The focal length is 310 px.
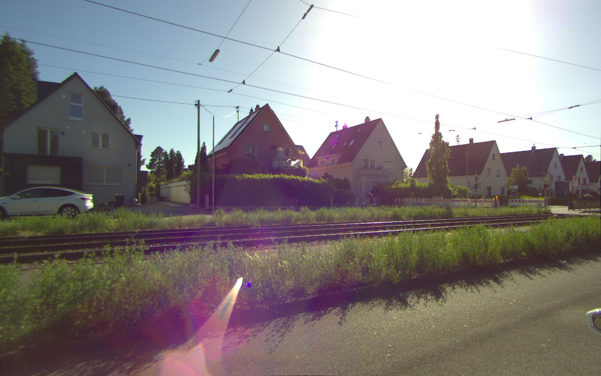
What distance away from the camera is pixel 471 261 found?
601cm

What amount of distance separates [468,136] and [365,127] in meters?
28.3

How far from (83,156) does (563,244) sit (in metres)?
29.4

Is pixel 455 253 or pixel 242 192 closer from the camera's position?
pixel 455 253

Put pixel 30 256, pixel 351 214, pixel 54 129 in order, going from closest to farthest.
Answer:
pixel 30 256 → pixel 351 214 → pixel 54 129

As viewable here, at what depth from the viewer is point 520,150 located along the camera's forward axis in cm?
7063

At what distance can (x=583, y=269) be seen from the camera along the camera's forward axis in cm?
623

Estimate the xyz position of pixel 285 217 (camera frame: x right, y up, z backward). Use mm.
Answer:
(-817, -1219, -14437)

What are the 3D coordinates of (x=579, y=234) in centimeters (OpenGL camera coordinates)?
(774, -119, -861)

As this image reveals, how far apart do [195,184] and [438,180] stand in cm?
2778

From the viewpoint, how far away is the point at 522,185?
60639mm

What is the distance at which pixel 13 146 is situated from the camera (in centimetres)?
2231

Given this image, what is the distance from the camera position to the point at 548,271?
19.8 feet

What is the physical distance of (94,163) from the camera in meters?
24.8

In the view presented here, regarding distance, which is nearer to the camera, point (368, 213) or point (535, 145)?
point (368, 213)

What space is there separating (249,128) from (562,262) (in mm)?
28257

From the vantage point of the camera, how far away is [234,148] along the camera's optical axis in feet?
101

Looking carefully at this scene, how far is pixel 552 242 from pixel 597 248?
75.1 inches

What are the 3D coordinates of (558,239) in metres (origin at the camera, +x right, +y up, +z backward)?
(6.65, -1.22, -8.01)

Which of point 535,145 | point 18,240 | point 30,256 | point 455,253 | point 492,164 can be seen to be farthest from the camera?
point 535,145

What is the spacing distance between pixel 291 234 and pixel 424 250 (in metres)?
6.15

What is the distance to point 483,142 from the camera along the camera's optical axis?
55617 millimetres

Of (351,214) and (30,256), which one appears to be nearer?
(30,256)
